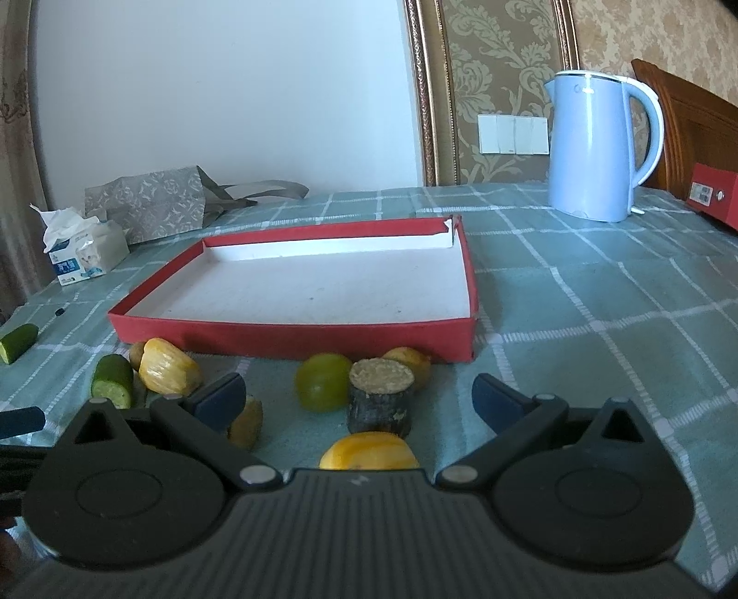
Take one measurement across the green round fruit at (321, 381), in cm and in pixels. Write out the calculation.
Physical span ≈ 3.5 cm
Edges: (318, 413), (325, 353)
Apparent span = √((325 - 318)² + (413 - 353)²) = 60 px
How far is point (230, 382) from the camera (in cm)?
11.3
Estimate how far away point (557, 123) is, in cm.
42.9
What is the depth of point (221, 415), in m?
0.104
